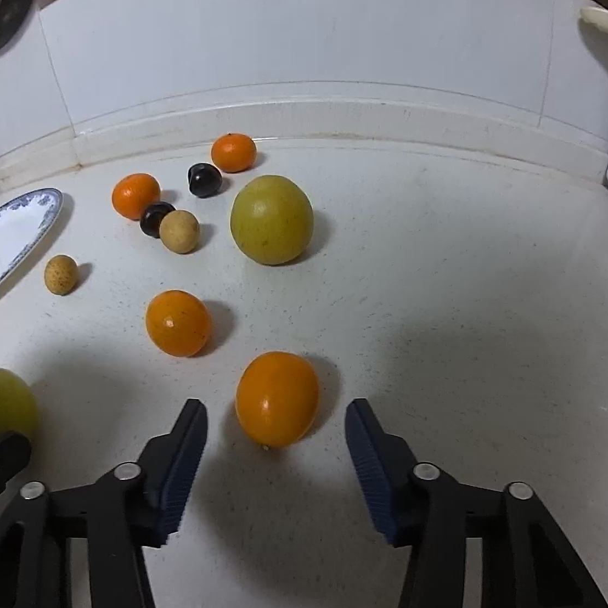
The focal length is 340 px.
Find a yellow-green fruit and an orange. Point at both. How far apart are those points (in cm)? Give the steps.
Yellow-green fruit: pixel (272, 214), depth: about 17.0 cm
Orange: pixel (278, 389), depth: about 11.6 cm
Gap across the image: about 7.8 cm
Depth gap = 17.0 - 11.6 = 5.4 cm
Distance = sqrt(gap across the image^2 + depth gap^2) = sqrt(7.8^2 + 5.4^2) = 9.5 cm
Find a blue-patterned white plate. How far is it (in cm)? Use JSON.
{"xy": [1, 241], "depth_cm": 27.8}
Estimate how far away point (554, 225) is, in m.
0.209
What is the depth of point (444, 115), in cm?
27.7
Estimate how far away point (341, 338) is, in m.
0.161
